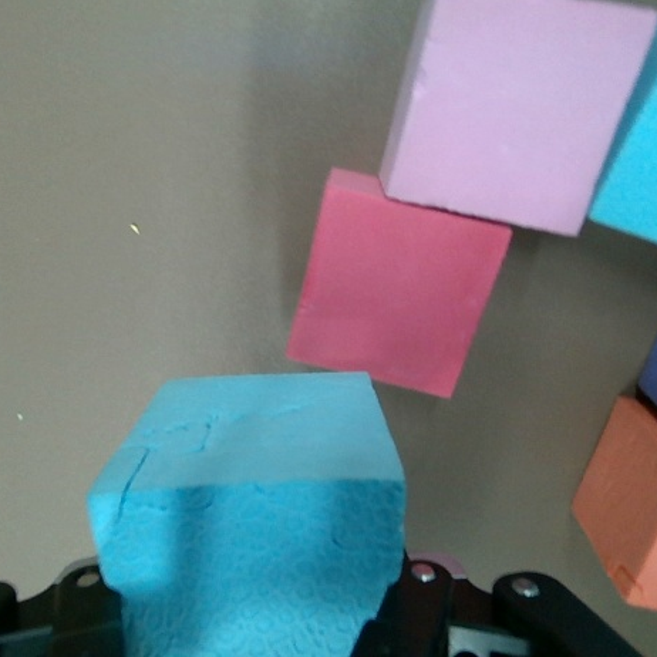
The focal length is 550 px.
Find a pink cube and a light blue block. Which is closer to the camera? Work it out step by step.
Pink cube: at (398, 273), depth ≈ 17.4 cm
Light blue block: at (248, 506), depth ≈ 10.2 cm
Compare the depths: 10.2 < 17.4
Closer: light blue block
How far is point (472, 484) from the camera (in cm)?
26.9
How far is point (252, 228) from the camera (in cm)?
23.5
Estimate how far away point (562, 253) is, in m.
0.226
